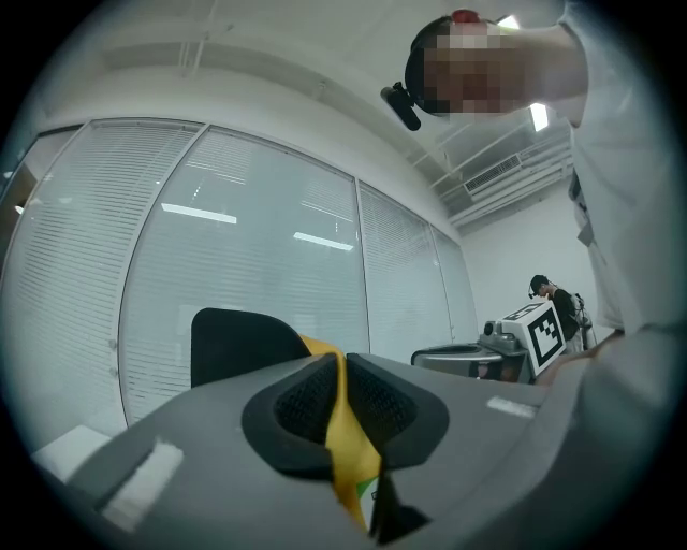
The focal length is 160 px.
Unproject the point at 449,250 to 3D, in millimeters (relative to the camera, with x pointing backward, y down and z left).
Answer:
(-1862, -292, -1364)

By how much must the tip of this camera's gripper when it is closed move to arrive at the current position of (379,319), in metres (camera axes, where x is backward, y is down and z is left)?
(-0.764, 0.205, -0.194)

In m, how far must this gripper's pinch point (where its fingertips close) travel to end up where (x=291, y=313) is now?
0.576

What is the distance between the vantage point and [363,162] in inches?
50.86

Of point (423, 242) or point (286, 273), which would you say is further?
point (423, 242)

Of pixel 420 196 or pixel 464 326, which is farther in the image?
pixel 420 196

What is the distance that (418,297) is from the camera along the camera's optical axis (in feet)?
3.775

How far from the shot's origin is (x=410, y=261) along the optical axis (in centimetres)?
122.7

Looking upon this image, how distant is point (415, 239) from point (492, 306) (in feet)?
5.540

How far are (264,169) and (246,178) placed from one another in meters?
0.132

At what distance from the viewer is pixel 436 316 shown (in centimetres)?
123.6

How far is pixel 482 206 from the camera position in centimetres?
187.2

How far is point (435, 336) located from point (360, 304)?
805 millimetres

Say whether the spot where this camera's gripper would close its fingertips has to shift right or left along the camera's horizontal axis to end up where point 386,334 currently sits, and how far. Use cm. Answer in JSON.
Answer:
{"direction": "right", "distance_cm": 24.0}

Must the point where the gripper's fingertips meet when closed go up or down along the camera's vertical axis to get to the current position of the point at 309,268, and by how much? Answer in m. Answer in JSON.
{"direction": "up", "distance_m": 0.079}

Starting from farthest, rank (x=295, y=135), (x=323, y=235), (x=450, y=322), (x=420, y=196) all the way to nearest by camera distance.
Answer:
(x=420, y=196)
(x=450, y=322)
(x=295, y=135)
(x=323, y=235)

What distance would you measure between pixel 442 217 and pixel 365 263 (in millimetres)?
1935

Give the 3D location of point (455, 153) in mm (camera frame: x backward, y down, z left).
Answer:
(-1719, -1723, -1605)

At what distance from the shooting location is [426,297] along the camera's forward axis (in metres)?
1.220

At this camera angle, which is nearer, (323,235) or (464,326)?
(323,235)

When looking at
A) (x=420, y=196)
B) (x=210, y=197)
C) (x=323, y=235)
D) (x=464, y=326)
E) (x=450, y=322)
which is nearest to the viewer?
(x=210, y=197)

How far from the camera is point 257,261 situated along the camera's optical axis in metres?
0.608

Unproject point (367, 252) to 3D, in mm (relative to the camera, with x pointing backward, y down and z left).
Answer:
(-973, -125, -148)

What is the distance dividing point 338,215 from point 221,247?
0.648 metres

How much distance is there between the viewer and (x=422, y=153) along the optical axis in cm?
188.7

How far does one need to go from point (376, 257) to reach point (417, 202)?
3.894 feet

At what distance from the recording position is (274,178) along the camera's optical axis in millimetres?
755
